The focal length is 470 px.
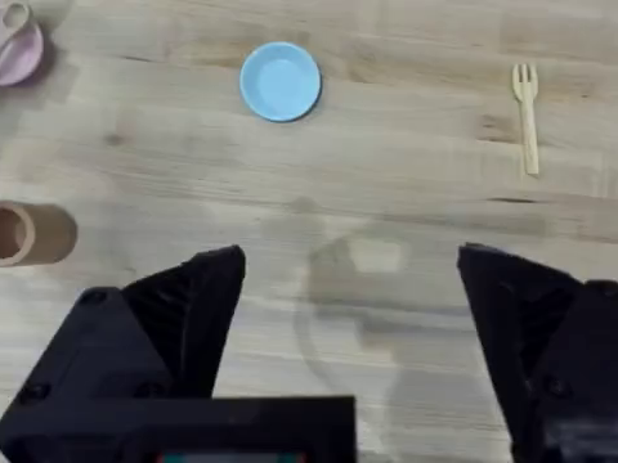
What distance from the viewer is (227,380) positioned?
1.554 ft

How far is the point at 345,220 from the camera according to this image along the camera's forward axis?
47.1cm

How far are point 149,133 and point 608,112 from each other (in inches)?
18.36

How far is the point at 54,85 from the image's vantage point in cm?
48.8

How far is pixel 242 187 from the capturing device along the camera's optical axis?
0.477m

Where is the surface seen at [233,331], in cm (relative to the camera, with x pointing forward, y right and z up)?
(47.4, -7.3, -9.8)

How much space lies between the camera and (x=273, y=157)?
1.560ft

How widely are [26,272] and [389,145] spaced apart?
0.379 meters

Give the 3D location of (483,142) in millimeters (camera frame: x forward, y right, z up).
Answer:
(465, 177, 91)

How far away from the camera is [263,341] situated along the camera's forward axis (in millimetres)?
472

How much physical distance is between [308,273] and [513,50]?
12.19 inches

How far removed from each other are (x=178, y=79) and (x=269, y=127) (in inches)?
4.08

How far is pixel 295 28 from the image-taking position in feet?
1.565

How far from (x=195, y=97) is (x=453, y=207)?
0.927 feet

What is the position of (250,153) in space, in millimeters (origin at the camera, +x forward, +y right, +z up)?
(477, -58, 78)

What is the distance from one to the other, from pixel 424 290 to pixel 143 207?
29.1 centimetres

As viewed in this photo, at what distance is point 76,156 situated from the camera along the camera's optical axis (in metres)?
0.486

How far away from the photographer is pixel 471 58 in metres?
0.468
